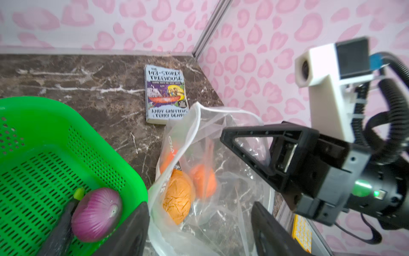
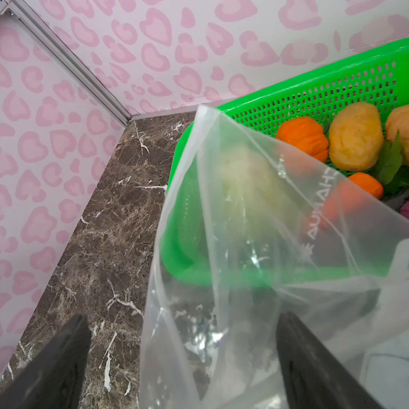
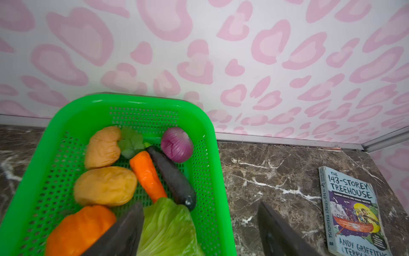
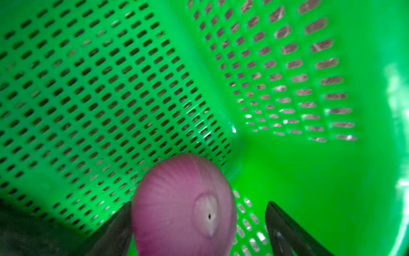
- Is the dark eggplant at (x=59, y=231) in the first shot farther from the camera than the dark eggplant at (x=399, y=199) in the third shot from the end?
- No.
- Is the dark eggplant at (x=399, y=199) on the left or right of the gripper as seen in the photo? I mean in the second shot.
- Right.
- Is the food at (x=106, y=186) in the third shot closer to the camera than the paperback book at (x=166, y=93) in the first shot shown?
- Yes.
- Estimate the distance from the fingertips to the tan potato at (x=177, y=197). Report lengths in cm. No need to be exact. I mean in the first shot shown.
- About 18 centimeters.
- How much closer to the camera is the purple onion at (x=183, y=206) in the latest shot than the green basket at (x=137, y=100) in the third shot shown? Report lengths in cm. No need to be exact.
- 20 centimeters.
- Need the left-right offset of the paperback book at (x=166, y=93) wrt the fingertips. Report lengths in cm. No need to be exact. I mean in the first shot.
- Left: 10 centimeters.
